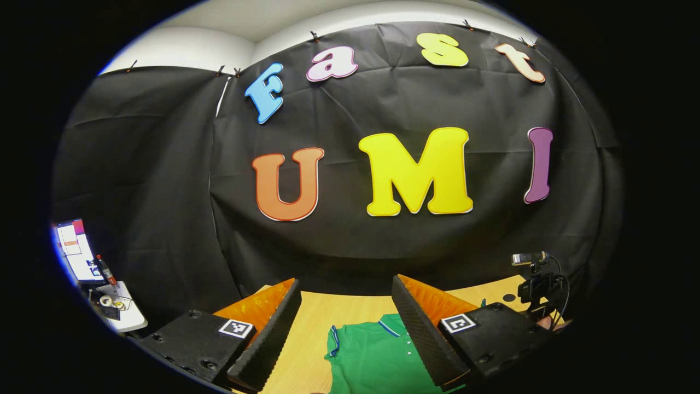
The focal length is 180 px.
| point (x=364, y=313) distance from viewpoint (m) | 0.423 |
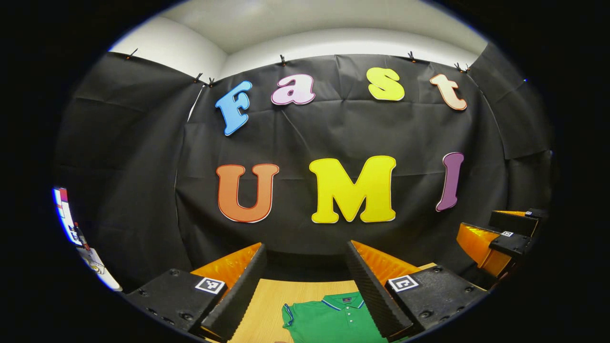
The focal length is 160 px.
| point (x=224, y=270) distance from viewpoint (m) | 0.077 |
